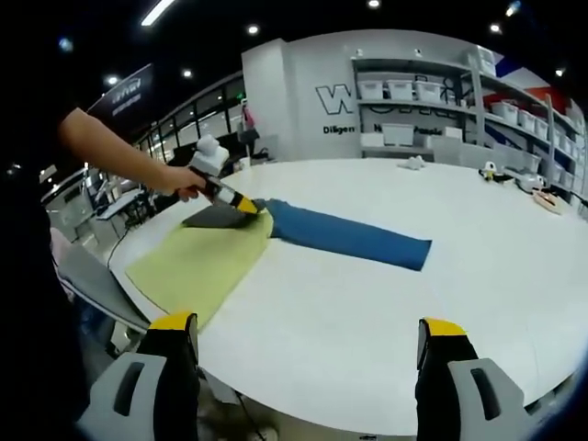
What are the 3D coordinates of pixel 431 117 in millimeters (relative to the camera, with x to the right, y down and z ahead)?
(1704, -1524, 1880)

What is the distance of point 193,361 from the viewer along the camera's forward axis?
0.065m

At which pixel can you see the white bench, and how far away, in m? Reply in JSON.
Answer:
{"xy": [367, 303], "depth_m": 0.224}

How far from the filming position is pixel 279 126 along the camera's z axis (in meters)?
2.481

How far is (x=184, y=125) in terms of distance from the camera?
3765 millimetres

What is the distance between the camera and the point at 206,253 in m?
0.377

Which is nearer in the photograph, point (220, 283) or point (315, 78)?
point (220, 283)

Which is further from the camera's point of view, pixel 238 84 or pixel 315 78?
pixel 238 84

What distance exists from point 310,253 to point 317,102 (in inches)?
108.98

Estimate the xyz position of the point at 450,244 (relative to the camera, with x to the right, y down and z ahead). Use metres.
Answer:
(0.271, 0.027, 0.288)

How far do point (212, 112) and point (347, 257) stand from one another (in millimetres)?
4578

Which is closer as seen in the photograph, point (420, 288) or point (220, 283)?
point (420, 288)

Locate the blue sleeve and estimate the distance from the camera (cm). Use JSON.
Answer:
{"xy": [354, 239], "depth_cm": 35.2}

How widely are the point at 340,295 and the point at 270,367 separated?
0.128 metres

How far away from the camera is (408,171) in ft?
2.468

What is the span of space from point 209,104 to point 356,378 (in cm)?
482.9

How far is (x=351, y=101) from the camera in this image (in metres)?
2.204

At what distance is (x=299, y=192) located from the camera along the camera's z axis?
64.2 cm

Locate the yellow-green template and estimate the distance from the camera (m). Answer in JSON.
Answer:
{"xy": [197, 267], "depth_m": 0.334}

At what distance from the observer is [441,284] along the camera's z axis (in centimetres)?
22.0
